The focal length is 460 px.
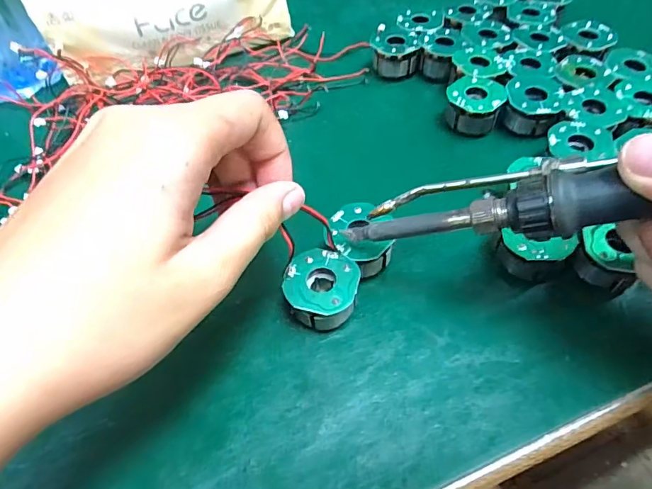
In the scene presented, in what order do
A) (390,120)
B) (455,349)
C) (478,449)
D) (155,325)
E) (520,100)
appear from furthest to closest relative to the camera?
(390,120), (520,100), (455,349), (478,449), (155,325)

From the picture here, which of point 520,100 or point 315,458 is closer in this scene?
point 315,458

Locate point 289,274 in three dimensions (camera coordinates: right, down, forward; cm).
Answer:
(-1.5, 1.3, 19.3)

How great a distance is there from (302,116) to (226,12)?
0.305 ft

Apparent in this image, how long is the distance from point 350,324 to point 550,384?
8.3cm

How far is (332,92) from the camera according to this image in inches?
11.57

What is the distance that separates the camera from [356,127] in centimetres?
28.4

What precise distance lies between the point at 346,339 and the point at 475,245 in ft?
0.259

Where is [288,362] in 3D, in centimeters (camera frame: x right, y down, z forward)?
(-1.6, 5.0, 19.3)

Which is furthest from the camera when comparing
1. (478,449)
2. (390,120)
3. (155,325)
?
(390,120)

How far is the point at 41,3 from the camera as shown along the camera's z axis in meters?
0.263

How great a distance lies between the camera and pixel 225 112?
0.136 metres

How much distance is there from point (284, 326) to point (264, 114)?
9.5 cm

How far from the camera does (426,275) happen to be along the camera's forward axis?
0.706 ft

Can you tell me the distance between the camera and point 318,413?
179 millimetres

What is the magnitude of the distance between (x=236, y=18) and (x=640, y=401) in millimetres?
312

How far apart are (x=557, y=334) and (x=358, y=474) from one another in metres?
0.102

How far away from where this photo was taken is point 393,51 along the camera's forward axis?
0.286m

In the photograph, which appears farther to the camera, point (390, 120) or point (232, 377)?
point (390, 120)

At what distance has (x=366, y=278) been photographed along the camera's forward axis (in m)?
0.211

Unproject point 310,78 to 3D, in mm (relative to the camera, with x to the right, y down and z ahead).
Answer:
(-10, -110, 302)

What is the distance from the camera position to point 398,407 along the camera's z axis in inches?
7.01
